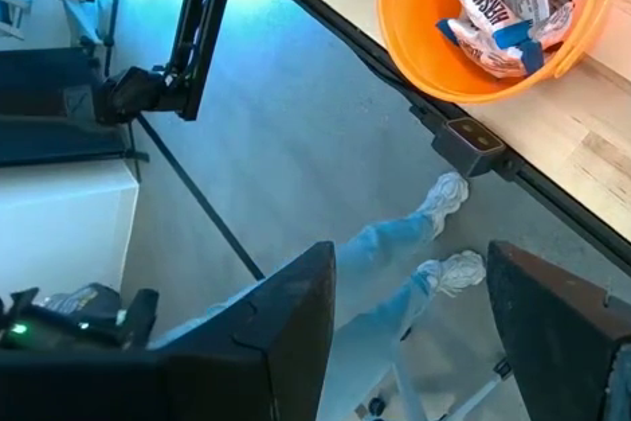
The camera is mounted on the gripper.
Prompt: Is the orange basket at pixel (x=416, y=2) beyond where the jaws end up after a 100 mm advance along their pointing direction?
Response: Yes.

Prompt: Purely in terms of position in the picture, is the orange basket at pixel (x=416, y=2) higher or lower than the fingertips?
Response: In the picture, the orange basket at pixel (x=416, y=2) appears higher than the fingertips.

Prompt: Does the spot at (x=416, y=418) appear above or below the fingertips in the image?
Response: The spot at (x=416, y=418) appears below the fingertips in the image.

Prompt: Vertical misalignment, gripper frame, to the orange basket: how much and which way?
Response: That's 69 mm up, gripper frame.

